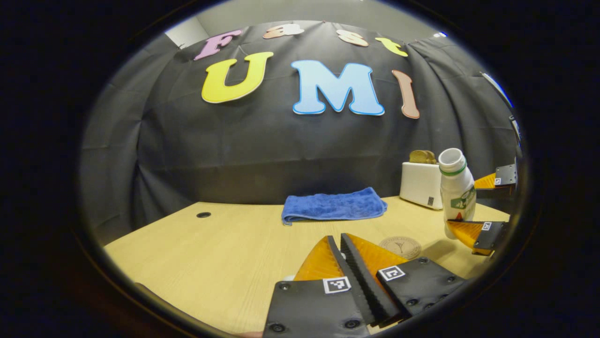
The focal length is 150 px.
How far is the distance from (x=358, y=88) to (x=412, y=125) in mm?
329

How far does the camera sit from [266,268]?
0.701 feet

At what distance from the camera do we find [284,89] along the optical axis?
0.543 m

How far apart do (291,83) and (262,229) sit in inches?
25.31

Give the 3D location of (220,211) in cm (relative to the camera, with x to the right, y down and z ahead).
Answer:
(-32.6, 18.4, 52.1)

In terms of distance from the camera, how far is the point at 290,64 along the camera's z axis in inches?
21.14

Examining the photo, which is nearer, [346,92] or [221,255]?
[221,255]

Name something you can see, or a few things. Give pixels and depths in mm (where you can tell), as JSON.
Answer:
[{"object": "wooden table", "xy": [211, 263], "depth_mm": 202}, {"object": "coaster", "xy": [401, 246], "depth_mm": 218}, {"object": "folded blue towel", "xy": [333, 206], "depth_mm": 472}, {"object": "bottle", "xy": [455, 188]}, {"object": "white toaster", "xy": [419, 185], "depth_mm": 408}]

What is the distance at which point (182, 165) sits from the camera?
54.1 cm

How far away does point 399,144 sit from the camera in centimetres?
55.8

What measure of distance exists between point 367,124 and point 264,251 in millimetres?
621

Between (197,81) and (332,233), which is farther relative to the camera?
(197,81)

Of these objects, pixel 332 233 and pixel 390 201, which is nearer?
pixel 332 233

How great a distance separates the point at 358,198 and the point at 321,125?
13.60 inches

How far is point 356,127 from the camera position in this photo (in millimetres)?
554

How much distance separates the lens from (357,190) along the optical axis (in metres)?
0.594

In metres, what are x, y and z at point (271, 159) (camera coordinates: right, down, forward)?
(-0.111, -0.049, 0.566)

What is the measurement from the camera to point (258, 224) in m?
0.423
